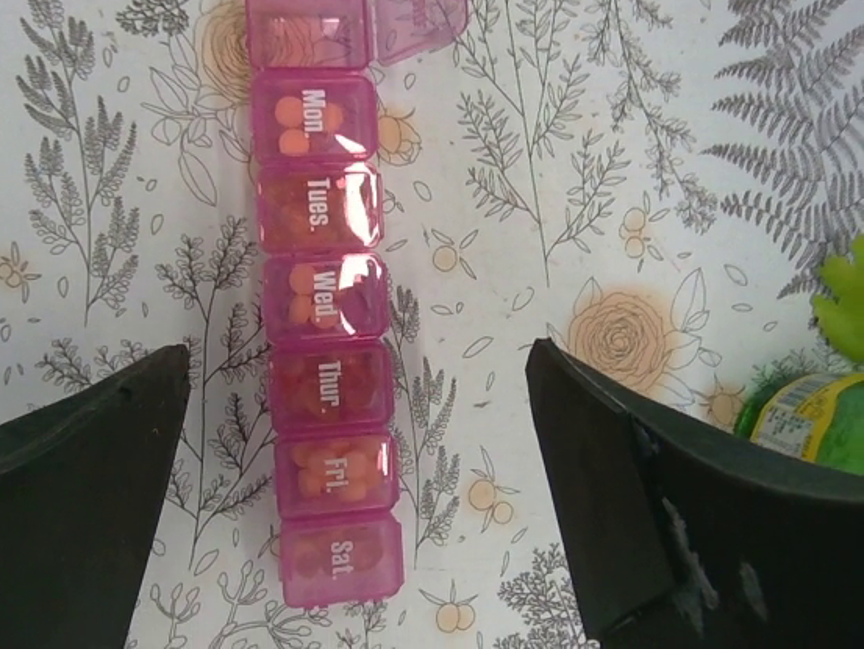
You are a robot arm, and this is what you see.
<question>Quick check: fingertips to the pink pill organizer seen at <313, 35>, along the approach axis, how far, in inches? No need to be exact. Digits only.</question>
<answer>4</answer>
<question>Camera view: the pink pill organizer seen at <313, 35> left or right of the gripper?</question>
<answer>left</answer>
